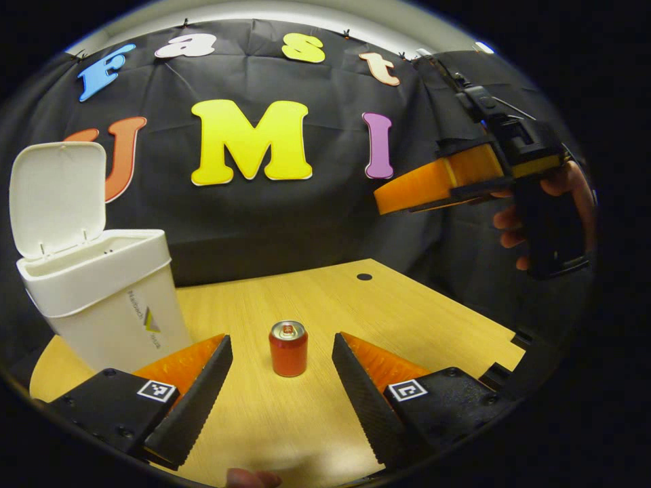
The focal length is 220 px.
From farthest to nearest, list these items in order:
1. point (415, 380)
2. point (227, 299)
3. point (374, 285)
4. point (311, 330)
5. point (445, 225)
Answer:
point (445, 225)
point (374, 285)
point (227, 299)
point (311, 330)
point (415, 380)

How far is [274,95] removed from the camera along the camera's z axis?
511 millimetres

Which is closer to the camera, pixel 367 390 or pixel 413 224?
pixel 367 390

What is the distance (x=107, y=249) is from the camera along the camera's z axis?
0.231 meters

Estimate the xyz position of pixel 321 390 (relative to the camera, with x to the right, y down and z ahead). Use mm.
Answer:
(7, 265, 275)

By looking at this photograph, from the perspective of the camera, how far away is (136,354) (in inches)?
5.84

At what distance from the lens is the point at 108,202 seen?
0.357m

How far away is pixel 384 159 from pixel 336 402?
816 mm

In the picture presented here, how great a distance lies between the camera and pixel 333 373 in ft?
1.029

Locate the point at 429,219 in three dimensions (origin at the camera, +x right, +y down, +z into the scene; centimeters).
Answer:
(47.2, -12.3, 89.4)

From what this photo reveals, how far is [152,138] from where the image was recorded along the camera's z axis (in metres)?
0.383

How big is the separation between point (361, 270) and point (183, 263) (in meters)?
0.587

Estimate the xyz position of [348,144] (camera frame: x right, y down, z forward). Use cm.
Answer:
(8.9, -37.6, 65.3)

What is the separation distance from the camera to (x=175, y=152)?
43.2 cm

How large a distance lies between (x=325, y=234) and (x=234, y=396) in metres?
0.583

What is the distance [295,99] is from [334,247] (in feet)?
1.899

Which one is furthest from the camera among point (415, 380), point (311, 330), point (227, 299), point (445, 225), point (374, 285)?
point (445, 225)

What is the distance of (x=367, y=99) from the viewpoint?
2.136ft

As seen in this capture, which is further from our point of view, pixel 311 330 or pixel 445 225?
pixel 445 225

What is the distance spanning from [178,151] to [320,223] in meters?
0.497

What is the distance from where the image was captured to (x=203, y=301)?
0.500 m

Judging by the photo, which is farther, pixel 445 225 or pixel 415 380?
pixel 445 225

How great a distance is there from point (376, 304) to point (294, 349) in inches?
12.61
